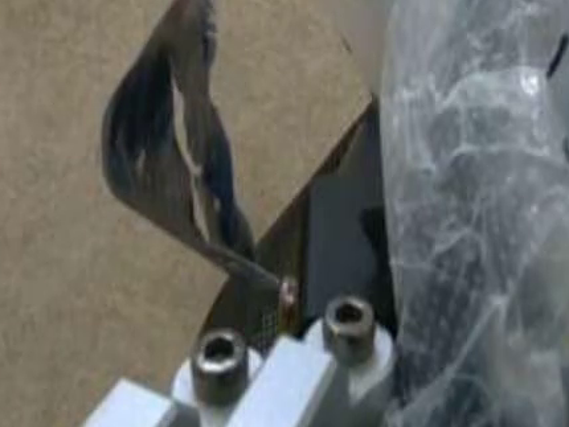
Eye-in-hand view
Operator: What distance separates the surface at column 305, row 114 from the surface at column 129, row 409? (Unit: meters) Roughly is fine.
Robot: 0.48 m
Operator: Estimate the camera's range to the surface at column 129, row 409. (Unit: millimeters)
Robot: 87 mm
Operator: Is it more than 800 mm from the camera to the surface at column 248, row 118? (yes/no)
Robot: no
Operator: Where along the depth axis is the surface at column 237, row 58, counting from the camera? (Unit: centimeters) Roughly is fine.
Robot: 56 cm
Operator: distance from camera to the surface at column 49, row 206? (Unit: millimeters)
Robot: 484 mm
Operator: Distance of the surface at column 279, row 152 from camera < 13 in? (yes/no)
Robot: no
